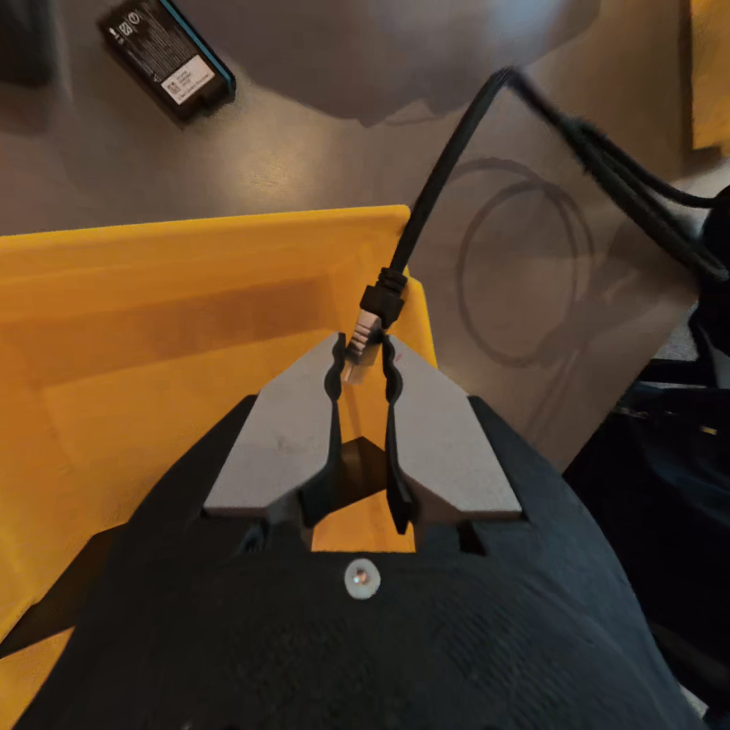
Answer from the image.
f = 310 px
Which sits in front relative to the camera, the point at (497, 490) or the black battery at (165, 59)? It's the point at (497, 490).
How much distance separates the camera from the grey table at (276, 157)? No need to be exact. Close to 0.21 metres.
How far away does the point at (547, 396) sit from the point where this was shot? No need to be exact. Somewhere near 0.32 metres.
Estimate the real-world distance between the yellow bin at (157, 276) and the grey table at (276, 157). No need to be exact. My estimate is 0.12 metres.
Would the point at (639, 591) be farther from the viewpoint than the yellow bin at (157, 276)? Yes
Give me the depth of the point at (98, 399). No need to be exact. About 0.19 metres from the camera.
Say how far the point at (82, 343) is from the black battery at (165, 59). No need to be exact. roughly 0.17 metres
